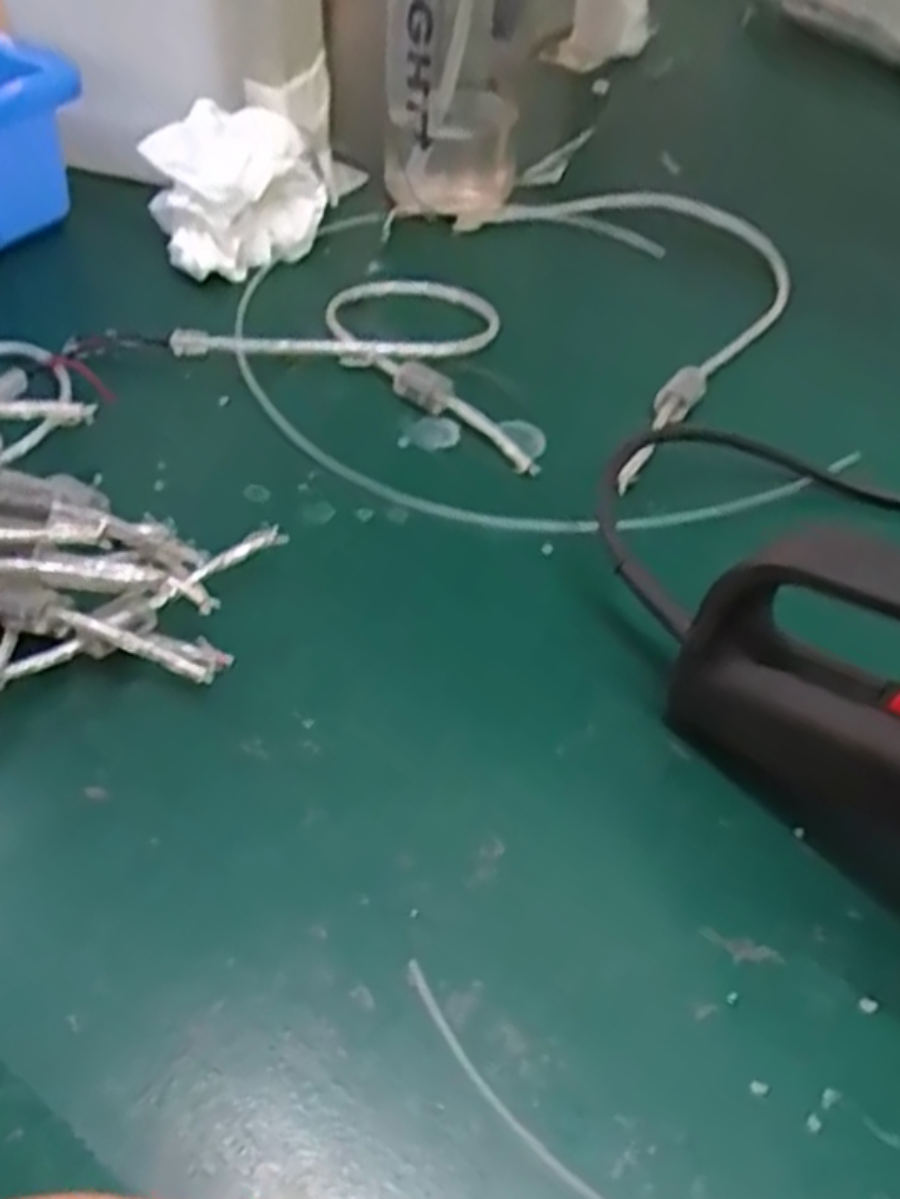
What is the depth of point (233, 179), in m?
0.54
